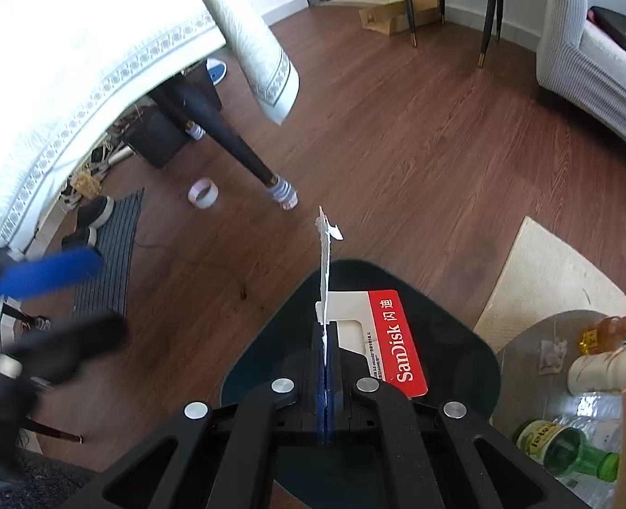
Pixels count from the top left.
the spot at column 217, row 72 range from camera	111.6 cm.
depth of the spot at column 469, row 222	54.3 cm.
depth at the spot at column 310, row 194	67.3 cm.
